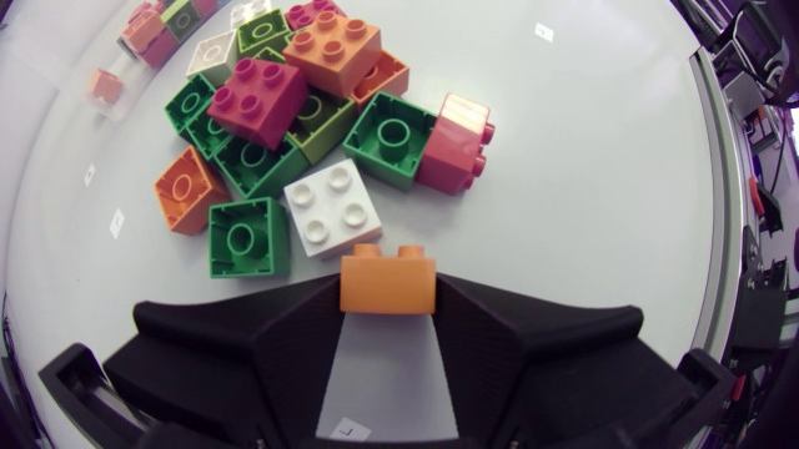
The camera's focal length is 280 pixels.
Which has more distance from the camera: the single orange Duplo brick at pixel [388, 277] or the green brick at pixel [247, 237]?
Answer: green brick
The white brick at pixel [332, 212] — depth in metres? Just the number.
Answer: 0.109
